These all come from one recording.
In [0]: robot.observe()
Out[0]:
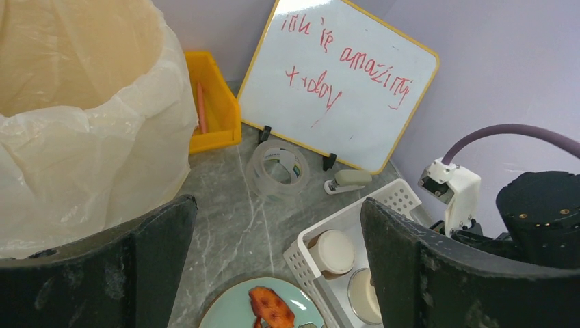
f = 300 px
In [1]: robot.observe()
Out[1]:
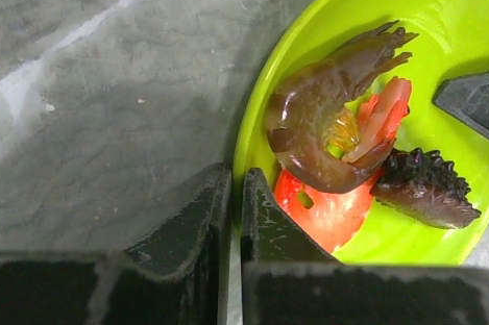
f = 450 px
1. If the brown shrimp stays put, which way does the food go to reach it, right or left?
left
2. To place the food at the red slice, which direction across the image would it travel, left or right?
left
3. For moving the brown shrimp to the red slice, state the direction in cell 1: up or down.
down
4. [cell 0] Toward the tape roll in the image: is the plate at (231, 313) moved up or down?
up
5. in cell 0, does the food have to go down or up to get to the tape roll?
up
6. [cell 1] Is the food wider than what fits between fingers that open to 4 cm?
no
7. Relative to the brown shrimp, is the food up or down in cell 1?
down
